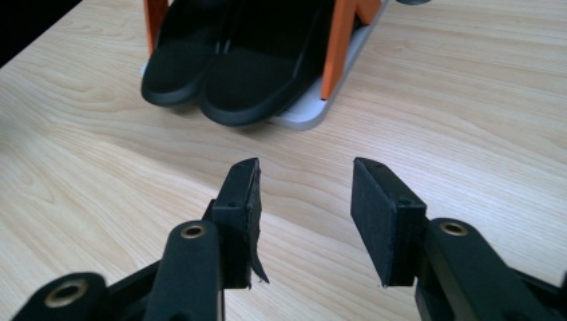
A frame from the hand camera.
Relative to the camera, the point at (375, 306) sits at a depth of 185 mm.
Relative to the camera, the shoes at (233, 60) sit at a depth of 277 mm.
Relative to the camera, the point at (415, 210) sits at a depth of 72 mm.
Relative to the camera, the point at (262, 34) sits at a depth of 280 mm.
Relative to the camera, the point at (229, 104) sits at a depth of 247 mm.
Relative to the camera, the point at (16, 174) sits at a depth of 327 mm.
The distance from the camera to the point at (344, 252) comes out to 206 mm.
